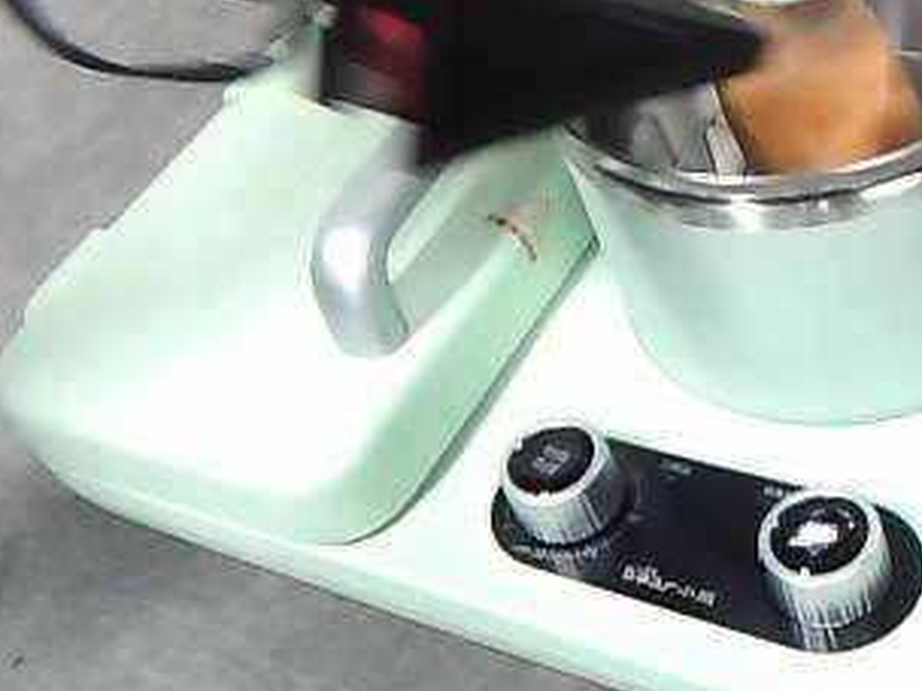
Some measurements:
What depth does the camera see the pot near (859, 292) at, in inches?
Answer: 14
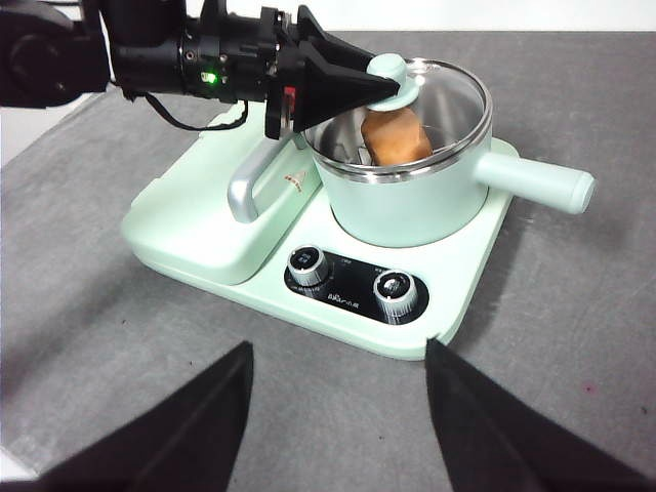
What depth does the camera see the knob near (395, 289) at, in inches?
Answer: 14
